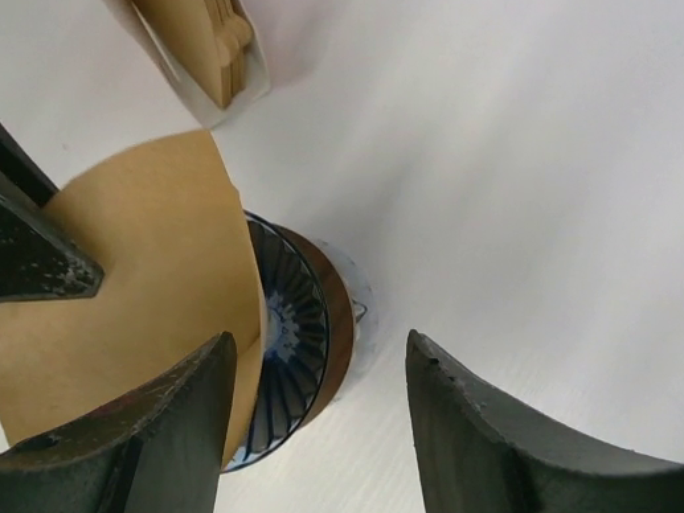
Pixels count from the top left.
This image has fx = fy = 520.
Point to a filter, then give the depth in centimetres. (135, 282), 17 cm
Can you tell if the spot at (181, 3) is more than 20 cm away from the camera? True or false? true
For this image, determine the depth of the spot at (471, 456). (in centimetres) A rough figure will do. roughly 8 cm
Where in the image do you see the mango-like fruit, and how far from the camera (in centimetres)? This photo doesn't show any mango-like fruit.
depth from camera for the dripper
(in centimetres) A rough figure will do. roughly 19 cm
